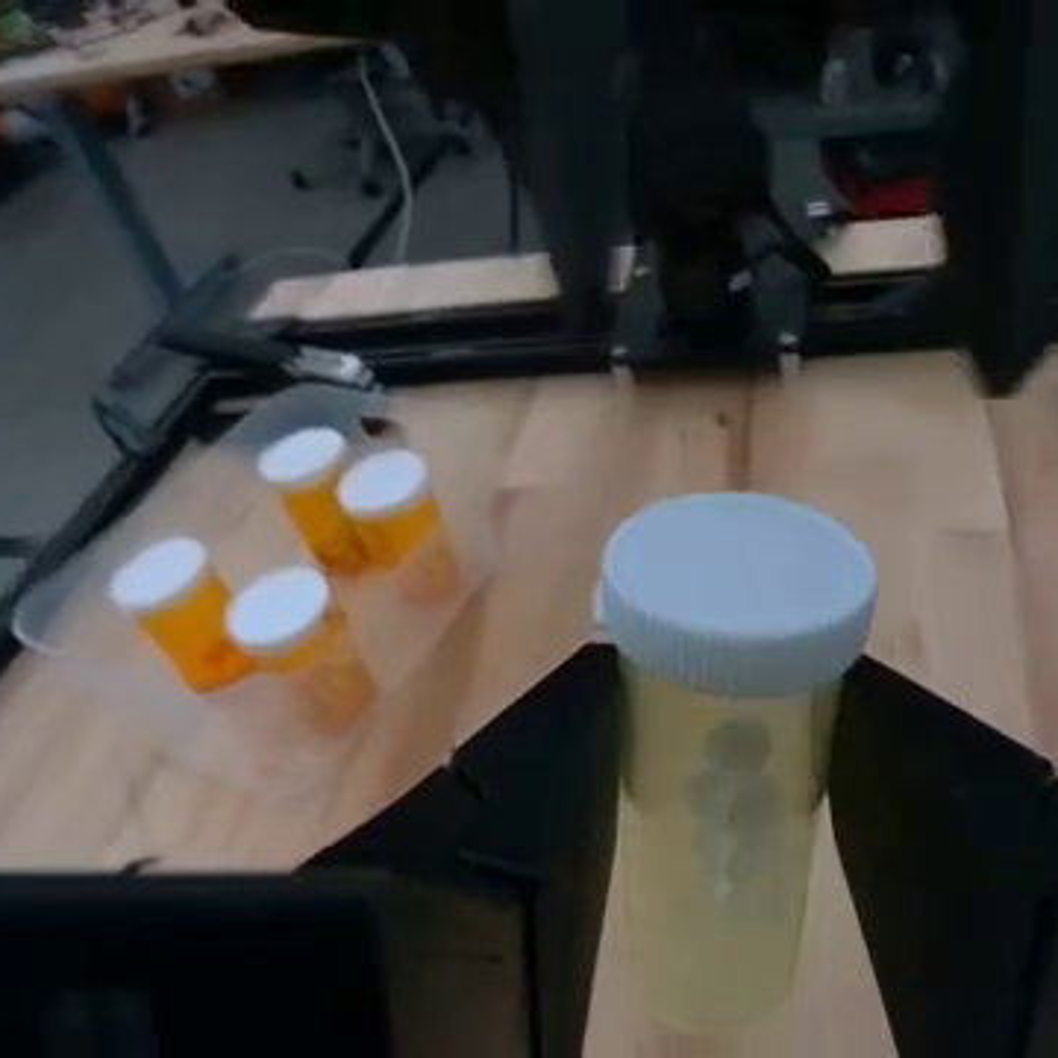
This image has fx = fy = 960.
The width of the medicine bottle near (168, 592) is 39 mm.
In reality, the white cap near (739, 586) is 26 mm wide.
